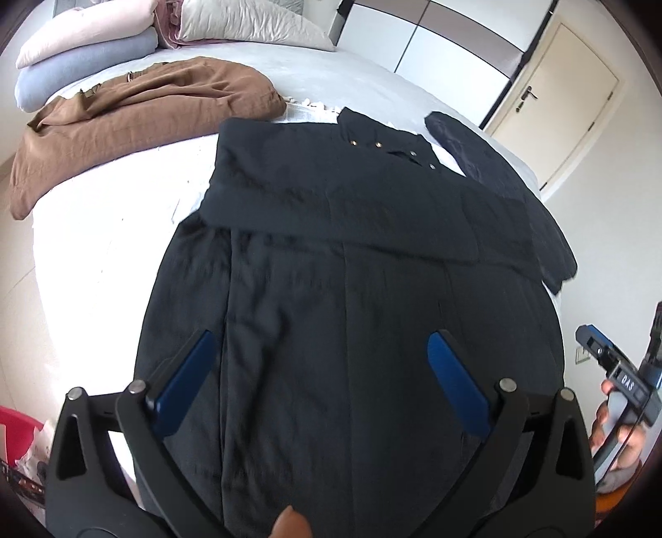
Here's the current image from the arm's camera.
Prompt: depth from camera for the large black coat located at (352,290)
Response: ~24.1 cm

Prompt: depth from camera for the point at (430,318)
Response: ~25.1 cm

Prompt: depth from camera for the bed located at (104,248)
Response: ~19.8 cm

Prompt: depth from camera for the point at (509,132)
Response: ~174.8 cm

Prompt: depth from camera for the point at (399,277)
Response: ~27.0 cm

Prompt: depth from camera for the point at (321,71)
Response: ~76.4 cm

